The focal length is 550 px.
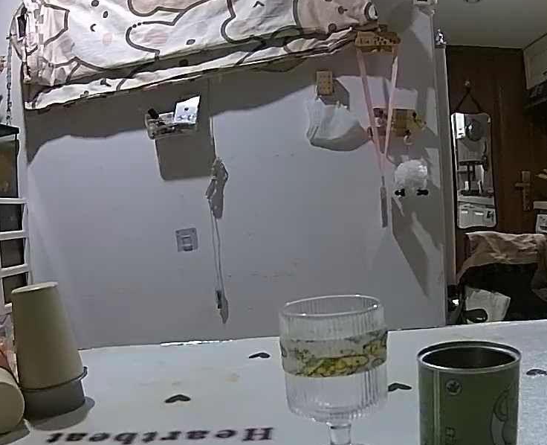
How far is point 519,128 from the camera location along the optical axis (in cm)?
329.7

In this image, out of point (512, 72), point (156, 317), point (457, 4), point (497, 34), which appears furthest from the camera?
point (512, 72)

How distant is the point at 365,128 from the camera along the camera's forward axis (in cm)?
133.5

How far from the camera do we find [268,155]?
1.361 meters

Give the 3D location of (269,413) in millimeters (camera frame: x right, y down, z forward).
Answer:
(-6, 174, 488)

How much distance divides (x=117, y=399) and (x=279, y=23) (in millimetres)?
1028

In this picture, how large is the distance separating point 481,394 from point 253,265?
1.074m

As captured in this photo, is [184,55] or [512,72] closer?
[184,55]

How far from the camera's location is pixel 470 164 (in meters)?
3.342

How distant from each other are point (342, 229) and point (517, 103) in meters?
2.521

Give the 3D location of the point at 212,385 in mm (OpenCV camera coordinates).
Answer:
(-70, 176, 589)

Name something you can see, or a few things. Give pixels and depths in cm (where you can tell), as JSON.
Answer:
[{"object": "green tin", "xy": [467, 412], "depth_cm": 31.5}, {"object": "ribbed stemmed glass", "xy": [334, 382]}]

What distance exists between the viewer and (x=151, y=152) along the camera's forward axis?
4.536ft

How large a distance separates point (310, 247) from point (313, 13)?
58.5cm

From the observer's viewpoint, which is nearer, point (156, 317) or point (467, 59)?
point (156, 317)

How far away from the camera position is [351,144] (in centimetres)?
134.1

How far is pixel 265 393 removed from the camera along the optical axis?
0.541 metres

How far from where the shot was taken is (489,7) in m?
2.629
